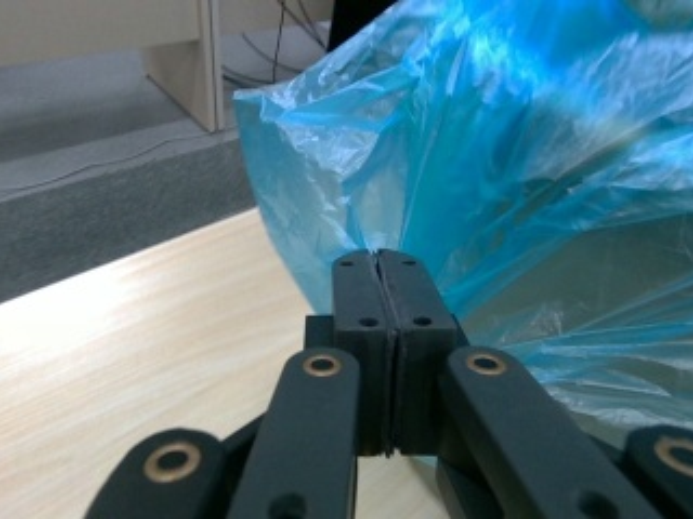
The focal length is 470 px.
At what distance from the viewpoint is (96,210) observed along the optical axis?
4.207 ft

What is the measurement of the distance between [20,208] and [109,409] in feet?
4.186

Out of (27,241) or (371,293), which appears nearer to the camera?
(371,293)

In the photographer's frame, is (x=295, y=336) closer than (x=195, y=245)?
Yes

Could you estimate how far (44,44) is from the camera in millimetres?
1184

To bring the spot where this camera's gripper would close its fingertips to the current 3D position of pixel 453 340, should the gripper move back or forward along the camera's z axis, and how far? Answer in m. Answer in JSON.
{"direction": "back", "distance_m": 0.032}

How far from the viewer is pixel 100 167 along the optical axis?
4.662 ft

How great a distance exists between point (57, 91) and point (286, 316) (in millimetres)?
1872

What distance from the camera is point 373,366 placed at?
8.1cm

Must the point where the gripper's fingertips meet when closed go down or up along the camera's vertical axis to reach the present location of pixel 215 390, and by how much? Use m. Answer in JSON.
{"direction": "down", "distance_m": 0.063}

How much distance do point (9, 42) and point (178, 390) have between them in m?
1.305

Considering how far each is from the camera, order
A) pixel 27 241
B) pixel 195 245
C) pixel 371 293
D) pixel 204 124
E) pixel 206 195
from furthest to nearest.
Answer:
pixel 204 124, pixel 206 195, pixel 27 241, pixel 195 245, pixel 371 293

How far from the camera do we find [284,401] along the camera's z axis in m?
0.063

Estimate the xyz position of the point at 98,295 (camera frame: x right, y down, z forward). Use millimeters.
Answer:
(-154, 22, 288)

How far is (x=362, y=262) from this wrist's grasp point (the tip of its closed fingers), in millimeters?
8

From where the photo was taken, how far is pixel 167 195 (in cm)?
137.4

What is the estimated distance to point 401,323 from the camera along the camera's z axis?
0.270 ft

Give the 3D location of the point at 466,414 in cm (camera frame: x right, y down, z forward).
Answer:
(1.6, 2.1, 6.4)

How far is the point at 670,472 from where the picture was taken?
5.3 cm

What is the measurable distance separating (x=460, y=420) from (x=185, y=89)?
1827mm

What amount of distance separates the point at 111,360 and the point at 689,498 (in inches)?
10.55

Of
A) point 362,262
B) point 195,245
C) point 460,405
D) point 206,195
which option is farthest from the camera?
point 206,195

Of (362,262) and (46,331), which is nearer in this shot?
(362,262)

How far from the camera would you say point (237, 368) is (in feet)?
0.866

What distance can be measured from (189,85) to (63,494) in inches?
64.71

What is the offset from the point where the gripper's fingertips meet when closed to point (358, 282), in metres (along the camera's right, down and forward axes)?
(-0.005, -0.003, -0.015)

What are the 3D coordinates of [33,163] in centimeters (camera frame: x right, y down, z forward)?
(-94.4, -29.0, 139.0)
